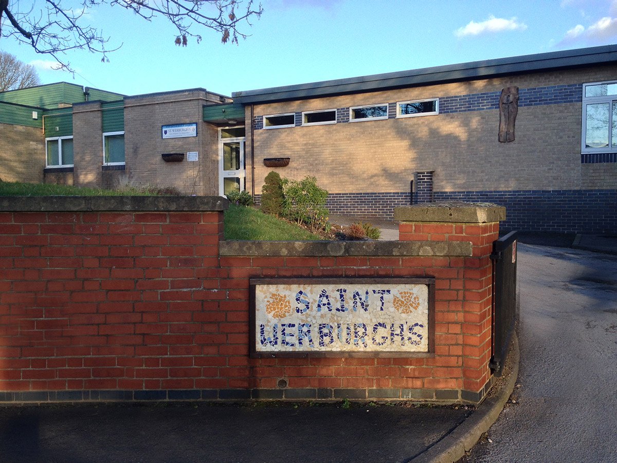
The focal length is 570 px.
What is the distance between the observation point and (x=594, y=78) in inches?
673

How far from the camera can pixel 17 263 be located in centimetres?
456

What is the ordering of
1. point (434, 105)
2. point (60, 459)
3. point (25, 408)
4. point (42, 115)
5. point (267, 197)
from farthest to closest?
point (42, 115)
point (434, 105)
point (267, 197)
point (25, 408)
point (60, 459)

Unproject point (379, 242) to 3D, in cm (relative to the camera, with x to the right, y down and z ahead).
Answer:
(59, 9, 473)

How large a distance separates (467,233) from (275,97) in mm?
18536

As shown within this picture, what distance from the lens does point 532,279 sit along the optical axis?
10508 millimetres

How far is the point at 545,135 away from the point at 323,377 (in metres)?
15.6

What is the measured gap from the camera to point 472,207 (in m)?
4.66

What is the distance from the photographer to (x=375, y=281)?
4641 millimetres

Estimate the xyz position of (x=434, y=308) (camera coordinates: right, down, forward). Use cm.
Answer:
(104, 63, 468)

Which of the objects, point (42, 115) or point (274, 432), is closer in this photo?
point (274, 432)

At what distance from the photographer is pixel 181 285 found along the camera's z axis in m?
4.63

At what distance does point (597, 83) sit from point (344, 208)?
918cm

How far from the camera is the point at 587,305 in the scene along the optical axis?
8.34m

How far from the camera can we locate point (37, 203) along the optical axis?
14.7 feet

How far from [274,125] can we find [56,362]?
19.0m

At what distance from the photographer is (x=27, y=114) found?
30.2 m

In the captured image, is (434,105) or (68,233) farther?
(434,105)

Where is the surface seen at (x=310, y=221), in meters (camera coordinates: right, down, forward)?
(0.06, -0.23, 13.92)

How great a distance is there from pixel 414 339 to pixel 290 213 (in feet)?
31.3

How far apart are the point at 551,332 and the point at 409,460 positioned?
4.13 m

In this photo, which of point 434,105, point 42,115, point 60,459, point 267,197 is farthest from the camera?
point 42,115

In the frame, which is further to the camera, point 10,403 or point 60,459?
point 10,403
